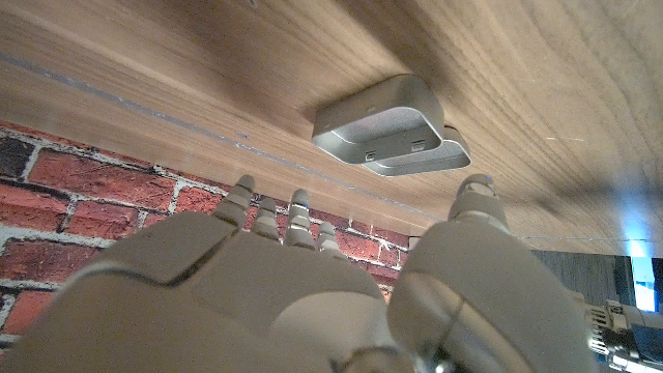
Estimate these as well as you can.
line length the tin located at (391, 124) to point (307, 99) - 7 cm.
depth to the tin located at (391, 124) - 19 cm.
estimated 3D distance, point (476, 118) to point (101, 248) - 58 cm.
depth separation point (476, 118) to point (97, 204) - 24 cm.
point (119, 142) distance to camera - 35 cm.
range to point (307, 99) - 17 cm.
